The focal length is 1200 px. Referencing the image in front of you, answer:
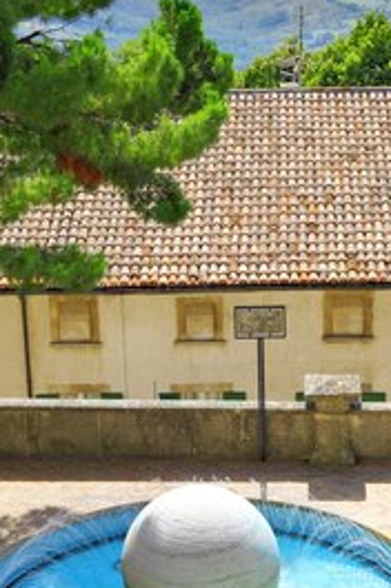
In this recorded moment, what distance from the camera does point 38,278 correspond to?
1593 centimetres

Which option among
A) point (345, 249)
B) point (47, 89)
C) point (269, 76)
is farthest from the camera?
point (269, 76)

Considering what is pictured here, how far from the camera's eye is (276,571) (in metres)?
11.6

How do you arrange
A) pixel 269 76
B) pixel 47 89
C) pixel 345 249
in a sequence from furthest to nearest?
1. pixel 269 76
2. pixel 345 249
3. pixel 47 89

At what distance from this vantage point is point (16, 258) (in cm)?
1562

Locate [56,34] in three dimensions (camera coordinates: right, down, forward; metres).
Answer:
(-1.82, -3.40, 15.67)

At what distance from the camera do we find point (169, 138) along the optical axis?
15.8m

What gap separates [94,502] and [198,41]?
6.31 m

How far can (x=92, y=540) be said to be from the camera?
1434 cm

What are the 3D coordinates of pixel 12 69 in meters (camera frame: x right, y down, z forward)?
(-2.13, -2.62, 13.98)

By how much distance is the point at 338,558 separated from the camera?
542 inches

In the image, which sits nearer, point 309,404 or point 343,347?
point 309,404

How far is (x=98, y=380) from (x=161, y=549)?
1359 cm

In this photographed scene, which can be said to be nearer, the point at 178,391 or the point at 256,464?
the point at 256,464

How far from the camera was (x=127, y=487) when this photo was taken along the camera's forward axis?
1565cm

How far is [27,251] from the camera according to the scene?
51.5 ft

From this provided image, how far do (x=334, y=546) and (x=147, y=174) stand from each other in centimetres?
545

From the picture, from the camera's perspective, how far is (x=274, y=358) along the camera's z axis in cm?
2457

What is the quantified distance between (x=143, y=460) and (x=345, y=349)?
28.9 feet

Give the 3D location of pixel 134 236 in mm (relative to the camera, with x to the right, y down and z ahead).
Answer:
(-1242, -1180, 24507)

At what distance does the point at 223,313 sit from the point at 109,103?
9.96m

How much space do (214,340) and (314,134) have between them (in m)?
5.55

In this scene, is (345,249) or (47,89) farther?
(345,249)
